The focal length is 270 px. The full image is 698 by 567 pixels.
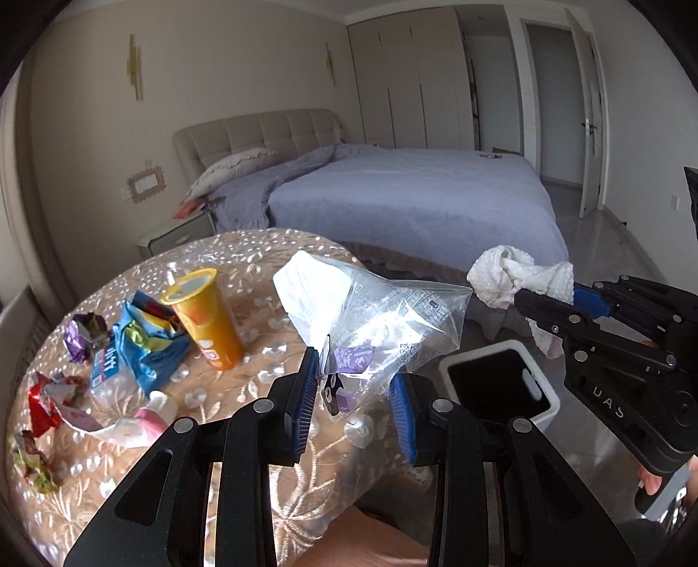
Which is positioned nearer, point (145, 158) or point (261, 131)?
point (145, 158)

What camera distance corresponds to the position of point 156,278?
452mm

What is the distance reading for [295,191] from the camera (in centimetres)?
113.2

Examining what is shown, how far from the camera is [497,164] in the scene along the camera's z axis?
4.287 ft

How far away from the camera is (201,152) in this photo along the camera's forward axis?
4.930 feet

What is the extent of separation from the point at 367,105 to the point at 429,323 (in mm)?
3817

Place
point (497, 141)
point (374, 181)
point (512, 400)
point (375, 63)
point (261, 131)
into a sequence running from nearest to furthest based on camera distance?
1. point (512, 400)
2. point (374, 181)
3. point (261, 131)
4. point (375, 63)
5. point (497, 141)

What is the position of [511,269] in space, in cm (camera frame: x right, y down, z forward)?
(10.1, -1.5, 14.7)

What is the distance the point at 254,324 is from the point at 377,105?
3648 mm

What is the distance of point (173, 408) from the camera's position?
0.585 feet

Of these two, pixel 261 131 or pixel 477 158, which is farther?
pixel 261 131

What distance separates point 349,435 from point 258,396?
0.085 meters

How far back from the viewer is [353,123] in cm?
298.5

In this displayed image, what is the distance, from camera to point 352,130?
3.002m

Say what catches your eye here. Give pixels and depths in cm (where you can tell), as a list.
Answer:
- clear plastic bag (384, 323)
- blue wrapper (144, 345): 19.7 cm
- table (271, 266)
- white trash bin (497, 388): 44.3 cm
- red wrapper (44, 406)
- purple wrapper (83, 336)

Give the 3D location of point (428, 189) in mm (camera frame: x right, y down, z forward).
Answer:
(271, -358, 856)

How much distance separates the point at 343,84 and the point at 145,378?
3.625 m

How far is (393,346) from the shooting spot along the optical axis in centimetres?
9.9
